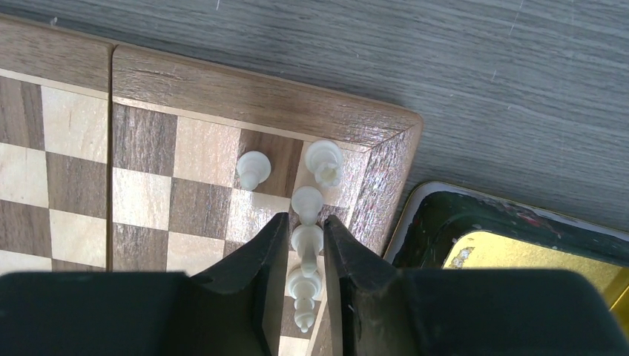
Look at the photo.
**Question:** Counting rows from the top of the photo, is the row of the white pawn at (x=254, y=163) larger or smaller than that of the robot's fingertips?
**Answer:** smaller

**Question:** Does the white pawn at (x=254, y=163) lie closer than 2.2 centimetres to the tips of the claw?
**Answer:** no

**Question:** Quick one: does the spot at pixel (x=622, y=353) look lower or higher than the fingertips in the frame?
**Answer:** lower

